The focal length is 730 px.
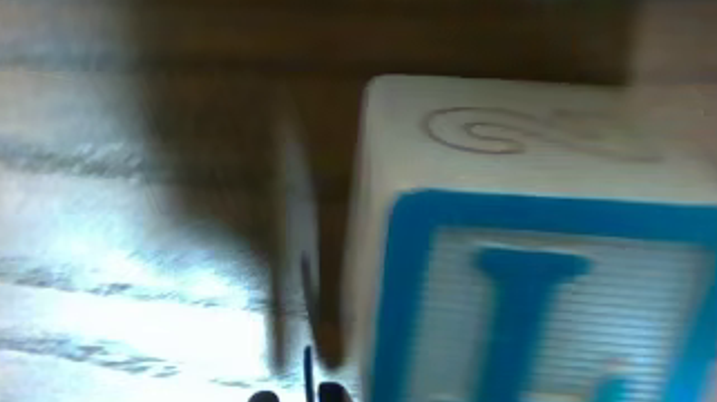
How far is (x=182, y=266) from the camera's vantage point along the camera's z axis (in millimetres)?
95

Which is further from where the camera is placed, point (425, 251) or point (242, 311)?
point (242, 311)

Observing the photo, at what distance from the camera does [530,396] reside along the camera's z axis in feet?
0.22

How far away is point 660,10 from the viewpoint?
8.3 centimetres

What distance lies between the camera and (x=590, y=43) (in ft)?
0.28

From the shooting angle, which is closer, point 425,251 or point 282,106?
point 425,251

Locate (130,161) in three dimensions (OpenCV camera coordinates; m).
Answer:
(-0.029, -0.005, 0.088)

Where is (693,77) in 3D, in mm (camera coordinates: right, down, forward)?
(38, -14, 87)

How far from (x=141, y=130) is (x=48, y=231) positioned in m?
0.02

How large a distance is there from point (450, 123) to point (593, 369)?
26mm

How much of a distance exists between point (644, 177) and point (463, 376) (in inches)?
0.90

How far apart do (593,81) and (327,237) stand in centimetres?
3.7

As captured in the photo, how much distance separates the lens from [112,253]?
94 mm

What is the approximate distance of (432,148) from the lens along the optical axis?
2.61 inches

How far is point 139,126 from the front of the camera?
0.282 ft

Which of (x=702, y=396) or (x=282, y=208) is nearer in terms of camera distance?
(x=702, y=396)

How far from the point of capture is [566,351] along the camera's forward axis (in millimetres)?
65

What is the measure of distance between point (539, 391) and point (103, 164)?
5.7cm

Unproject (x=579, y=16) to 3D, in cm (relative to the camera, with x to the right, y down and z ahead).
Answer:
(2.4, -2.1, 8.3)

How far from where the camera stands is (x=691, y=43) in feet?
0.28

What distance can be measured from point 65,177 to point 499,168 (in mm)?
55
